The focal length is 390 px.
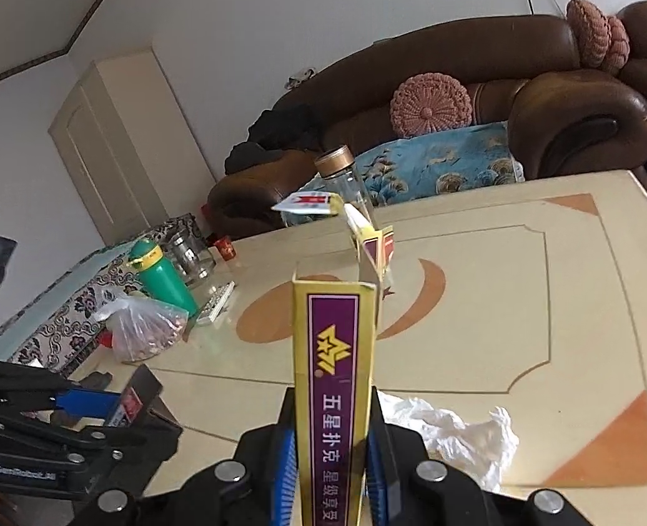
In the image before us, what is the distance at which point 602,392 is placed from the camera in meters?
0.269

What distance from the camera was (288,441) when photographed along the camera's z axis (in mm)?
90

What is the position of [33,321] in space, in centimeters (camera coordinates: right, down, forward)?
(-180.9, 30.9, 187.0)

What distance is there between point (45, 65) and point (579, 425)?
15.281ft

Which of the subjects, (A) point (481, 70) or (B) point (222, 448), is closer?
(B) point (222, 448)

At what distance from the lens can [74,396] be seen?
19.1cm

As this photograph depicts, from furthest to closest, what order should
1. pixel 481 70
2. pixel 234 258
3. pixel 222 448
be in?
pixel 481 70 > pixel 234 258 > pixel 222 448

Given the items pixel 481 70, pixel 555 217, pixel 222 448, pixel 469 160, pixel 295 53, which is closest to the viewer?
pixel 222 448

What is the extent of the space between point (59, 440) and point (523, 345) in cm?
41.4

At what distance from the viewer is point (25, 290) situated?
269.8 cm

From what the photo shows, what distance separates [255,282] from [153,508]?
2.566ft

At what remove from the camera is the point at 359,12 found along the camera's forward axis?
1.808 m

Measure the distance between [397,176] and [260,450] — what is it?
4.312 ft

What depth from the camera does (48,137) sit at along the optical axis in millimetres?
2936

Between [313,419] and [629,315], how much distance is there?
0.413 meters

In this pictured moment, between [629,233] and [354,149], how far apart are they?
5.054 feet

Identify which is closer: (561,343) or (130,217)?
(561,343)

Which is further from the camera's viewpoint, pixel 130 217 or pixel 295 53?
pixel 130 217

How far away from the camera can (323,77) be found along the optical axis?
192.1cm

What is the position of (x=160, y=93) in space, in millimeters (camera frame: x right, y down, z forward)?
(-1283, -1370, 2643)

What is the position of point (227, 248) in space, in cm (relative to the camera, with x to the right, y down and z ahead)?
(-27.1, -4.4, 106.7)

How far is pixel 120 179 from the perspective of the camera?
272.1cm

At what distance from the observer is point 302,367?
0.307 ft
